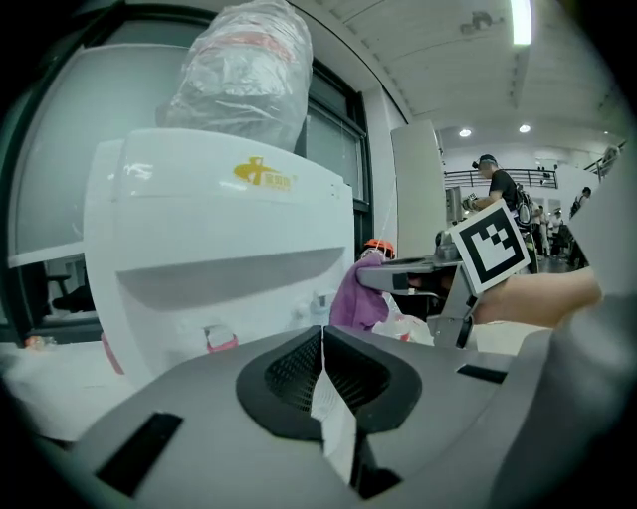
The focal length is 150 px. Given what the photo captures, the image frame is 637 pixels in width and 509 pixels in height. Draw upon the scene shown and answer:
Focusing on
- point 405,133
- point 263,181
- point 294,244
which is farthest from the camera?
point 405,133

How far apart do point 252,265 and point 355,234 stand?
149.2 cm

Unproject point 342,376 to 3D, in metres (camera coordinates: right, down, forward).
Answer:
(0.015, 0.078, 0.080)

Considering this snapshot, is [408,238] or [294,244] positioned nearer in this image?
[294,244]

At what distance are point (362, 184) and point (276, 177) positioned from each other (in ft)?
4.94

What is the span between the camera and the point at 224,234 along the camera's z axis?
101mm

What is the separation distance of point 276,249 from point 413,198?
4.631 ft

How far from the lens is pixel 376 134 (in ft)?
4.18

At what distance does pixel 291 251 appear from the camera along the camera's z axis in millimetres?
145

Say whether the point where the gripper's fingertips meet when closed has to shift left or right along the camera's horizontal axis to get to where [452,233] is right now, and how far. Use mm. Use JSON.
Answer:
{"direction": "right", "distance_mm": 114}

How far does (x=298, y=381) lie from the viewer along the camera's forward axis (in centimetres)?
7.2

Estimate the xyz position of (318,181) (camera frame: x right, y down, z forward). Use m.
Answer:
(-0.002, -0.085, 0.165)

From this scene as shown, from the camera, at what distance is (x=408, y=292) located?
0.488ft

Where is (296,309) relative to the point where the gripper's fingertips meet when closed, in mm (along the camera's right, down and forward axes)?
(-41, 24, 90)

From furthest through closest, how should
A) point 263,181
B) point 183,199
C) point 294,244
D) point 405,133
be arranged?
point 405,133, point 294,244, point 263,181, point 183,199

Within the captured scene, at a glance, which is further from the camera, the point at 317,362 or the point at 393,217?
the point at 393,217

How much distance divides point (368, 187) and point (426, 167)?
0.56 metres

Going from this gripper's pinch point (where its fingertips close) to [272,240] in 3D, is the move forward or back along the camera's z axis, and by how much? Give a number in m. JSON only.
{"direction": "forward", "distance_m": 0.021}

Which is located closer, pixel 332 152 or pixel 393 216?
pixel 332 152

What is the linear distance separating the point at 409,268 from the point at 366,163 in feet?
5.17

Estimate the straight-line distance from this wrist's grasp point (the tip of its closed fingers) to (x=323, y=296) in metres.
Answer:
0.05

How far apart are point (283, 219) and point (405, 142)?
162.7 cm

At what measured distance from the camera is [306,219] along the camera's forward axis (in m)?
0.16

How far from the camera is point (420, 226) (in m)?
1.14

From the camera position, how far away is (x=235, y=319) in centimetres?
14.4

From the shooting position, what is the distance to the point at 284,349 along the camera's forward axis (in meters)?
0.07

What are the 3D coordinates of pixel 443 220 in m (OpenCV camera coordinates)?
(0.992, -0.273, 0.995)
